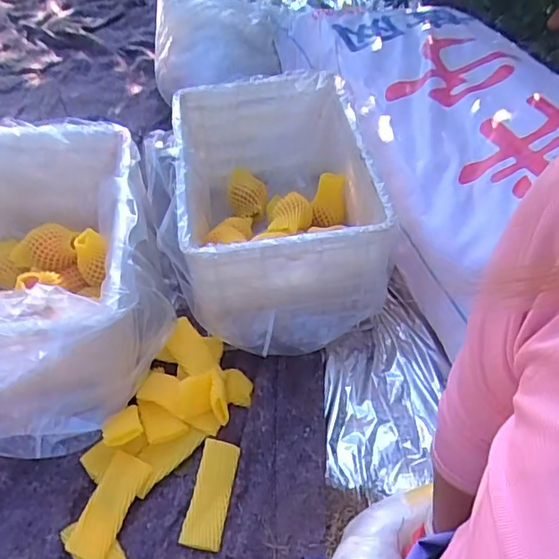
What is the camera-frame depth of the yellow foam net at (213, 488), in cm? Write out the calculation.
Opposite edges: (224, 441), (197, 549)
True span across the view ~ 17.1 cm
Span in the image = sqrt((224 - 197)**2 + (549 - 441)**2) = 111 px
Focal length ~ 540 px
Depth = focal length * true span / span in the image = 540 * 17.1 / 111 = 83.2 cm
